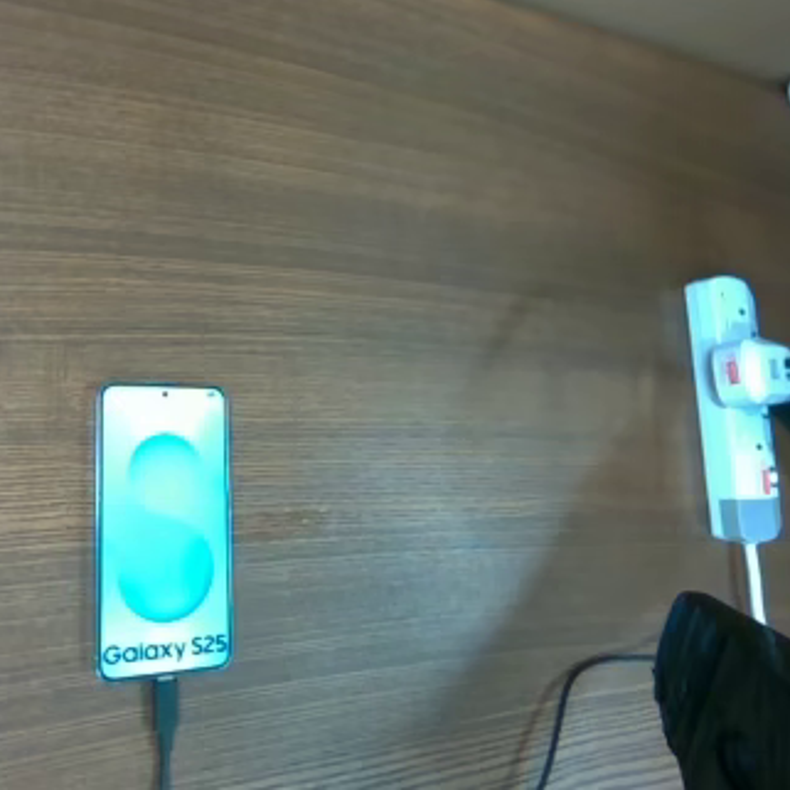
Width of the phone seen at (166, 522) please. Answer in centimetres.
6.9
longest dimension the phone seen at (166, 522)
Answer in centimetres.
14.4
